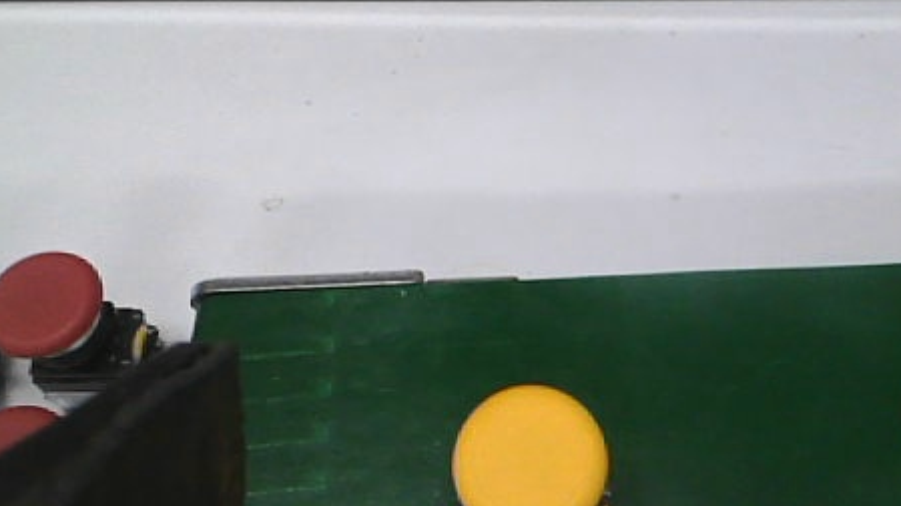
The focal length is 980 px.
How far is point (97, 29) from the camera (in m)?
0.480
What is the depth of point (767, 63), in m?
0.484
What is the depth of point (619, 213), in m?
0.436
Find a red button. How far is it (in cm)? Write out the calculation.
Position in the image: (43, 304)
Edges: (42, 254), (42, 356)
Apparent size = 356 - 254 = 102 px
True size ≈ 3.5 cm
Distance from the camera = focal length × true size / apparent size = 980 × 3.5 / 102 = 33.6 cm
